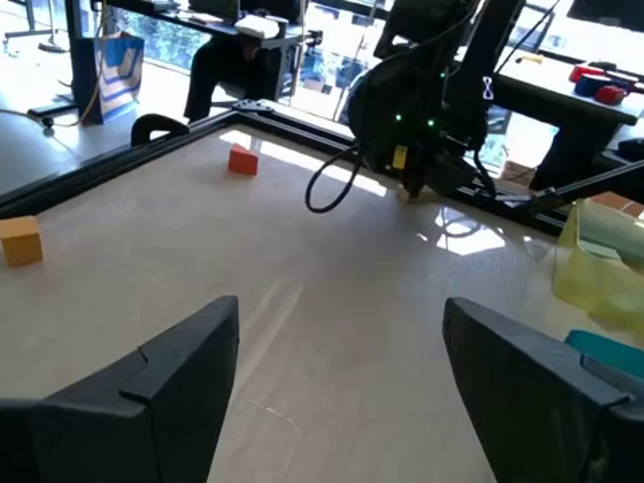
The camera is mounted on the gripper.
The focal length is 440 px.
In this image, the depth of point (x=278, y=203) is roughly 58 centimetres.
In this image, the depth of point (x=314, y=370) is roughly 36 centimetres.
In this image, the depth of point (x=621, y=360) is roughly 37 centimetres.
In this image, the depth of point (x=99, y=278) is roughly 39 centimetres.
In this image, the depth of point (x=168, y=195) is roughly 53 centimetres.
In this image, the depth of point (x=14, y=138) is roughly 230 centimetres.
